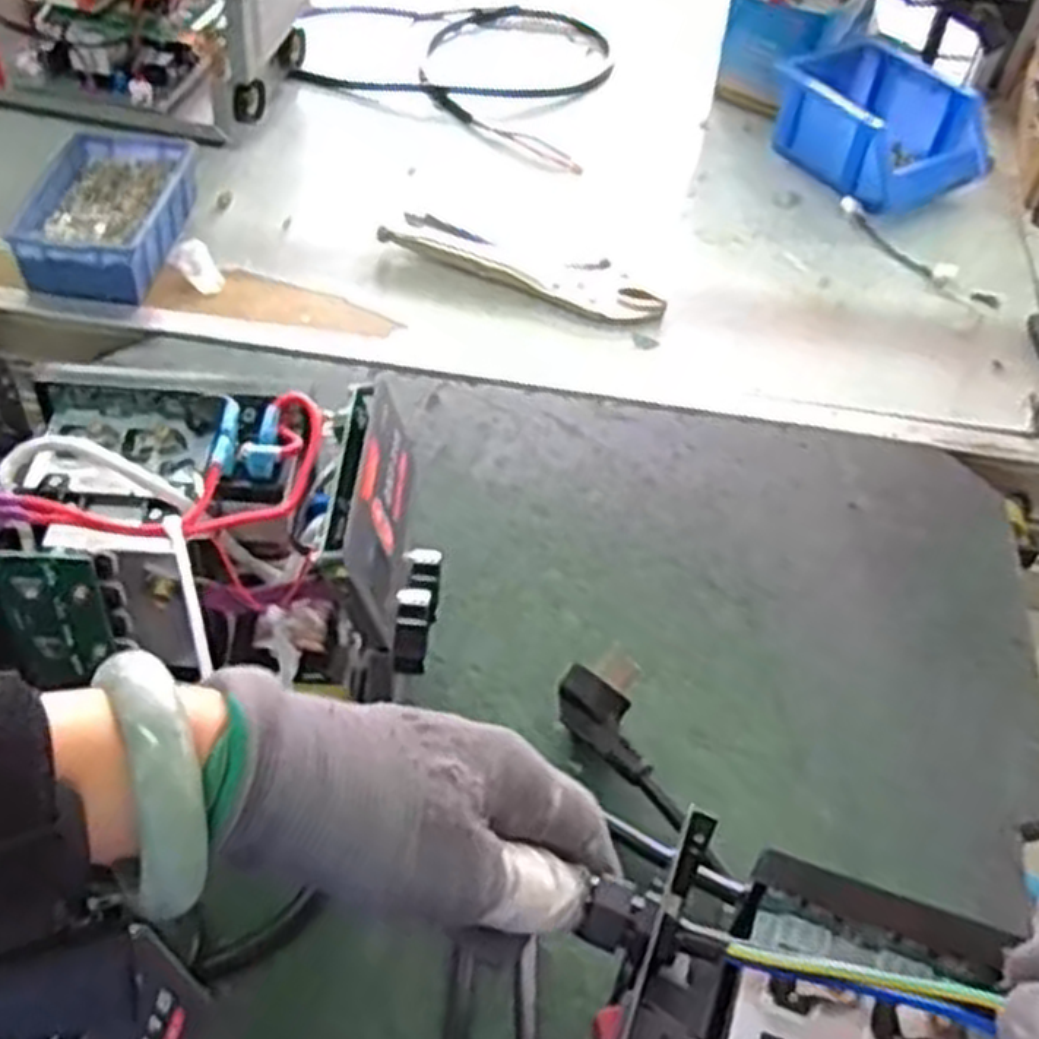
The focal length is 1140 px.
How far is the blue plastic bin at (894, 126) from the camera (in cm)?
91.4
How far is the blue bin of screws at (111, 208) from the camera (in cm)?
84.7
